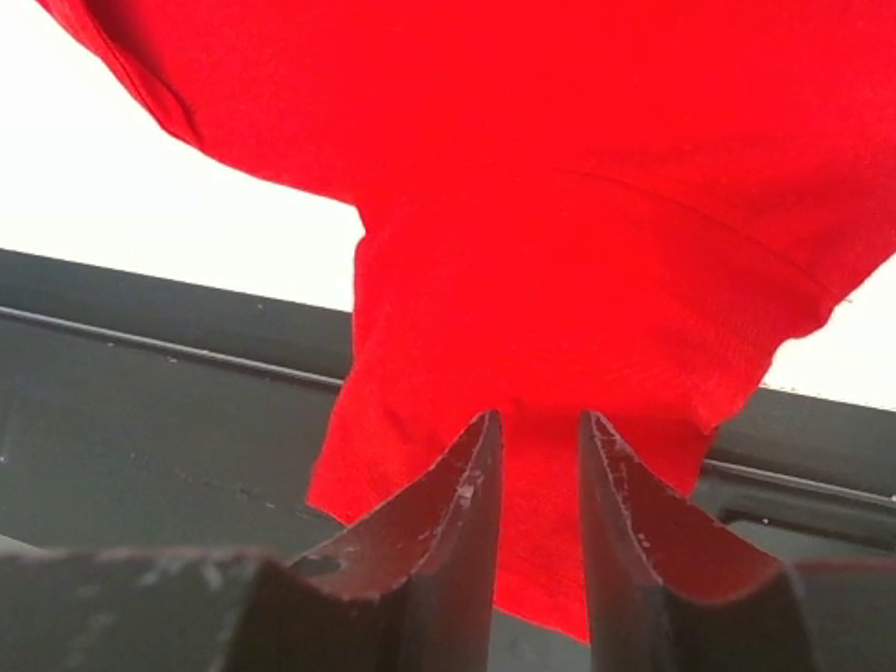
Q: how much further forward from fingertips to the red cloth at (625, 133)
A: about 14.6 cm
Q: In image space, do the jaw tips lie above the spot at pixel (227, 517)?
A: yes
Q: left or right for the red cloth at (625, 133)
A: right
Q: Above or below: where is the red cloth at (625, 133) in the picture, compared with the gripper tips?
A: above
